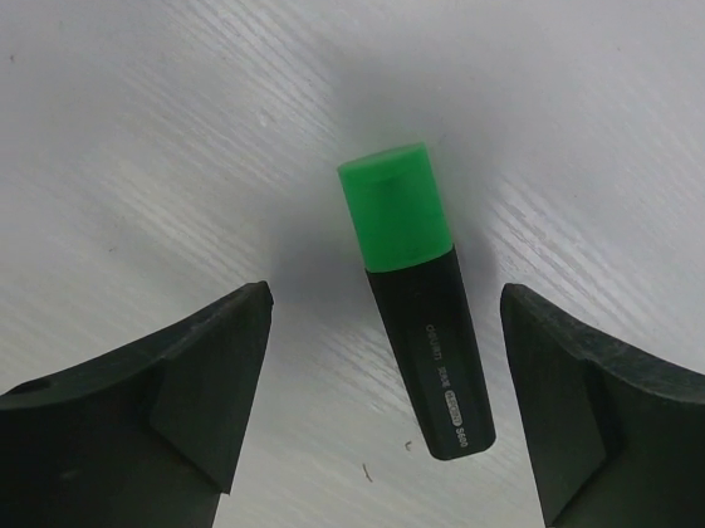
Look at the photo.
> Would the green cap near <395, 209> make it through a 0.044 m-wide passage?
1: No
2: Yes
2
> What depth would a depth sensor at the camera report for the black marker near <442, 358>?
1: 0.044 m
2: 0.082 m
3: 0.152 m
3
